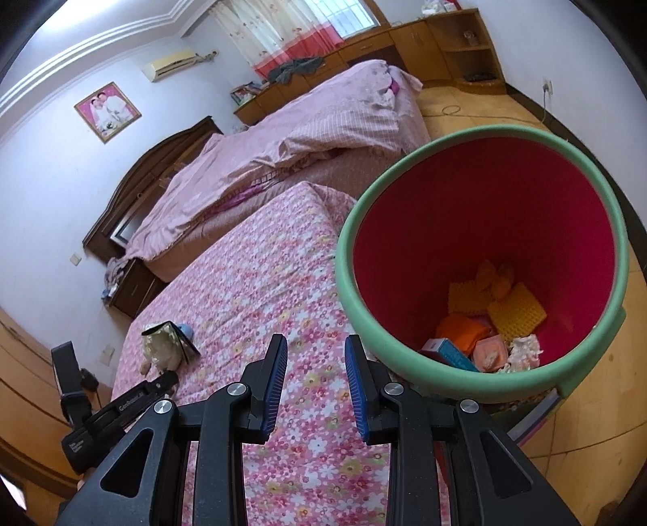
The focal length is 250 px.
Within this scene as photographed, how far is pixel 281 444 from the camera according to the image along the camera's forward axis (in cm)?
14.4

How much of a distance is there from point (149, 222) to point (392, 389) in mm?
2166

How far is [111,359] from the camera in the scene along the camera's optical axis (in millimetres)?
1461

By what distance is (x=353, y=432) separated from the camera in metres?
0.127

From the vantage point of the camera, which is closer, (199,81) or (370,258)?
(370,258)

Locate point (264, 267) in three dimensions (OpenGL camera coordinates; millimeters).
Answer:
(-62, 11, -286)

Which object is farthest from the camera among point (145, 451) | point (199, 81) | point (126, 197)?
point (199, 81)

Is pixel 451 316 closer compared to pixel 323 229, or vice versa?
pixel 323 229

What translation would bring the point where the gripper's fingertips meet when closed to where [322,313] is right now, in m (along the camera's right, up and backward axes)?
(0.002, 0.008, -0.066)

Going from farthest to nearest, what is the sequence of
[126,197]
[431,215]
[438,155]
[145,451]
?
[126,197] → [431,215] → [438,155] → [145,451]

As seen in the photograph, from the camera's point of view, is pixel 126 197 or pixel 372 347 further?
pixel 126 197

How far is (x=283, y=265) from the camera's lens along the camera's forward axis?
267mm

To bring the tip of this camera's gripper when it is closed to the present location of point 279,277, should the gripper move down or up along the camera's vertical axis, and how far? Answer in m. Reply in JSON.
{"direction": "up", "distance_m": 0.036}

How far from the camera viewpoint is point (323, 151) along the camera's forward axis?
2.079 ft

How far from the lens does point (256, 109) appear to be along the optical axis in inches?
107.22

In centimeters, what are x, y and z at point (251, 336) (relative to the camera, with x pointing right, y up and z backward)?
(-6.2, -5.6, -22.5)

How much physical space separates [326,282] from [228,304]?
0.138 m

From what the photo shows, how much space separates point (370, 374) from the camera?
0.284 ft

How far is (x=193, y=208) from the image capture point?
1089mm

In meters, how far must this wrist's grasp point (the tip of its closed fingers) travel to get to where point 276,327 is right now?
0.093

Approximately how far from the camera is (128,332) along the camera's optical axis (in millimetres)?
493

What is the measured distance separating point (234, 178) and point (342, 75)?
4.204 feet

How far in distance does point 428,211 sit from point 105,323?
7.441ft

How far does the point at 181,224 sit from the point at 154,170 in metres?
1.390

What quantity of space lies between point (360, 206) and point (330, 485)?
0.724 ft

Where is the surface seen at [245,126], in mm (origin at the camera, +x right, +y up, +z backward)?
(-1007, 2083, -2920)

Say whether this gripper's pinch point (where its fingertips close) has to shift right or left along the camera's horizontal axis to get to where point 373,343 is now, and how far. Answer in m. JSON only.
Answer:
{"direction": "right", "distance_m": 0.031}
